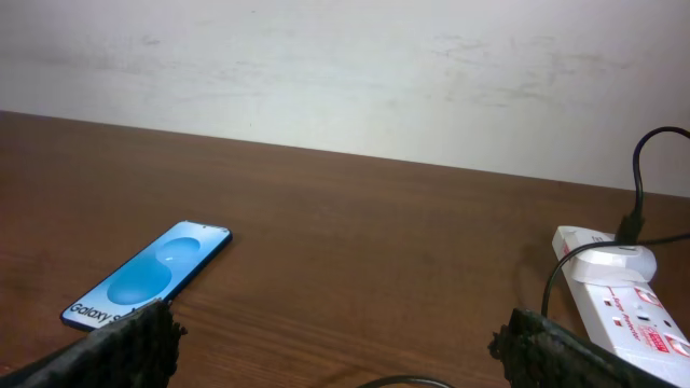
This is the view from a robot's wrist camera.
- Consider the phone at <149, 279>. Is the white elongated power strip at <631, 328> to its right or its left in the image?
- right
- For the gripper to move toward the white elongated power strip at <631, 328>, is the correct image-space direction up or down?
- down
